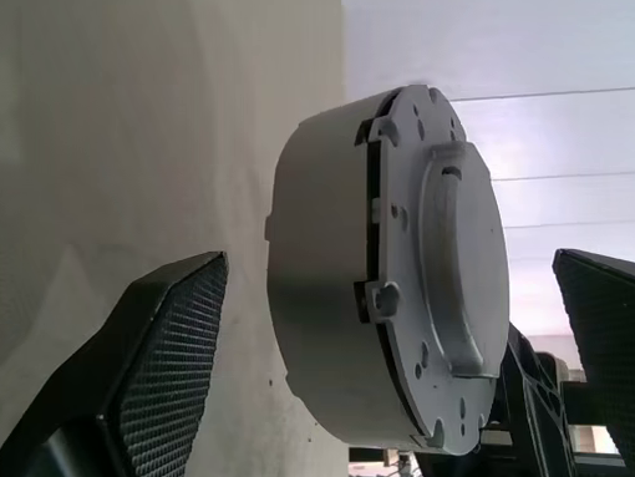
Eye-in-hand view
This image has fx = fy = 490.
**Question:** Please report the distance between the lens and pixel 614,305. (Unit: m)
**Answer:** 0.078 meters or so.

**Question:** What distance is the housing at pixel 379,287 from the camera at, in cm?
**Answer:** The housing at pixel 379,287 sits about 8.2 centimeters away.

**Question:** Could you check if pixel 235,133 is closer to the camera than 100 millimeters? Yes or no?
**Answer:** No

